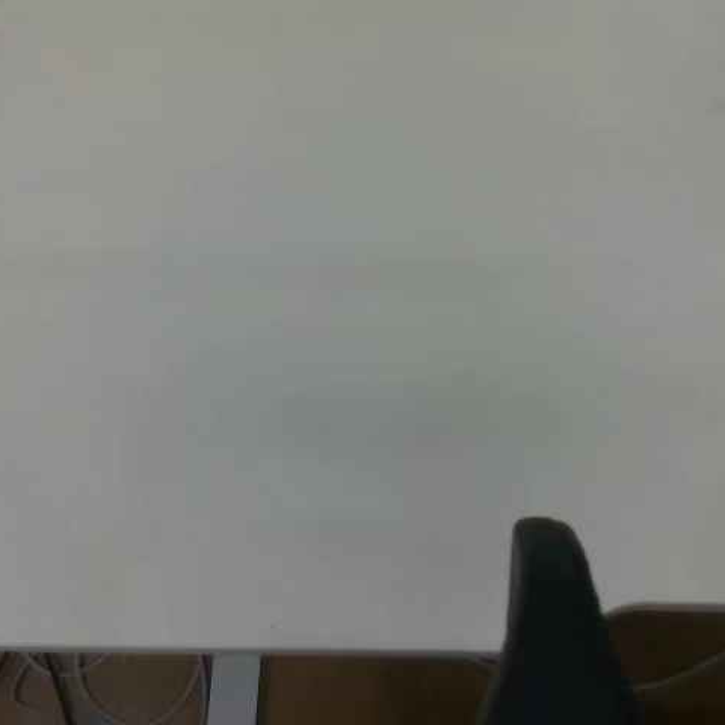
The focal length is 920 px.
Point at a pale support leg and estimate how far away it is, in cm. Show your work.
Position in the image: (236, 701)
Edge pixels: (211, 688), (256, 692)
Apparent size = √((256 - 211)² + (692 - 688)²) = 45 px
Actual size ≈ 6.0 cm
Distance from the camera = focal length · actual size / apparent size = 920 · 6.0 / 45 = 122.7 cm
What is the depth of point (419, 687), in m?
1.231
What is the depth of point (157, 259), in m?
0.545
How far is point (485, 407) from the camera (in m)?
0.500
